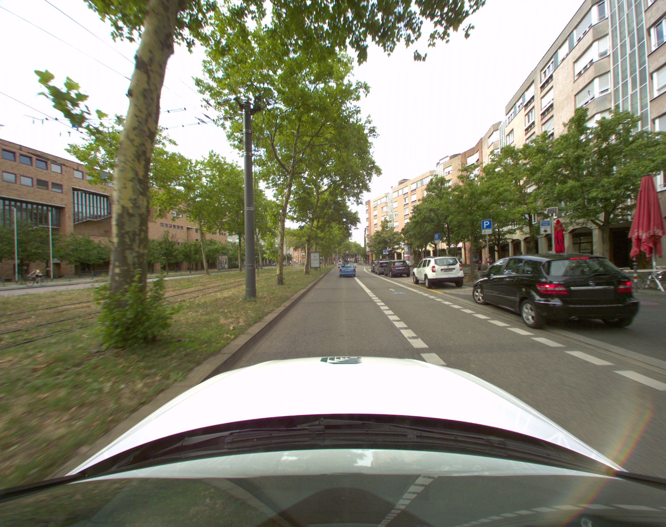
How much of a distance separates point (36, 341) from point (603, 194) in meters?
21.0

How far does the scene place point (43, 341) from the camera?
496 cm

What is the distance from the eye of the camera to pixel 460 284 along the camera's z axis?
1280 centimetres

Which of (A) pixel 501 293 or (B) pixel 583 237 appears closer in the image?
(A) pixel 501 293

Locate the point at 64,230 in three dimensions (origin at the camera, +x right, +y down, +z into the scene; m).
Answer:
(-48.19, -5.47, 43.94)

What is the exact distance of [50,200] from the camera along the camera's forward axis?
41.8 meters

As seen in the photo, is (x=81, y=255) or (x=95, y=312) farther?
(x=81, y=255)

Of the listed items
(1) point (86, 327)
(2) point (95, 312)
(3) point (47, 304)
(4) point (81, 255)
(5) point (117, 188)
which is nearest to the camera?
(5) point (117, 188)

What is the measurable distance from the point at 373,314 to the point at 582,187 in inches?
584

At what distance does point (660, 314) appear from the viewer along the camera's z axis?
5961 mm

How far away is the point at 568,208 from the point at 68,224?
67.7 meters

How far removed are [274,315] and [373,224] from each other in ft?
246

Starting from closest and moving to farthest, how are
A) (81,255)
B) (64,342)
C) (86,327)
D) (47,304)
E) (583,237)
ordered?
(64,342) → (86,327) → (47,304) → (583,237) → (81,255)

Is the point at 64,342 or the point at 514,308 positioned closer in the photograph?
the point at 64,342

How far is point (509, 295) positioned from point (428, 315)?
2.00 metres

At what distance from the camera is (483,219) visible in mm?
13694

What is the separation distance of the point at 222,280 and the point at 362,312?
18.8m

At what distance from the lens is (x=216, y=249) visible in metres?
50.7

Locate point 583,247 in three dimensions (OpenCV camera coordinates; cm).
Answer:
(2315, -134, 2349)

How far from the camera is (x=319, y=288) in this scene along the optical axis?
14.0 meters

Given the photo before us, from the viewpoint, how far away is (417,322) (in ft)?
20.1

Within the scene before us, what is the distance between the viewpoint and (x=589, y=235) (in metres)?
22.8

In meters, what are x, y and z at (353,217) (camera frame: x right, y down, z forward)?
(2.15, -5.95, 33.71)
